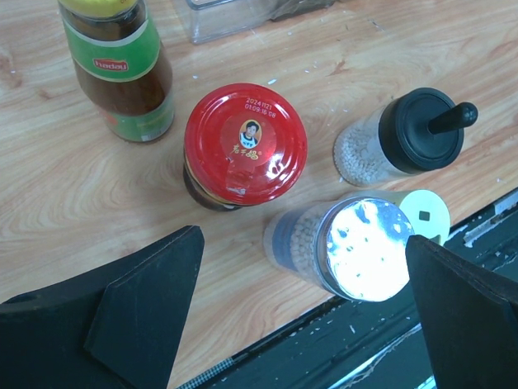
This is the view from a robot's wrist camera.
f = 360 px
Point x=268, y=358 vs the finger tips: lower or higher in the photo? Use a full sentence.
Point x=268, y=358 is lower in the photo.
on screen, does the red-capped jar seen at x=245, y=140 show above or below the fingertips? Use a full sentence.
In the image, the red-capped jar seen at x=245, y=140 is above the fingertips.
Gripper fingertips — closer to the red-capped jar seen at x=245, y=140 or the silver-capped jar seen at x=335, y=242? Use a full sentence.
Measured against the red-capped jar seen at x=245, y=140 and the silver-capped jar seen at x=335, y=242, the gripper tips sit closer to the silver-capped jar.
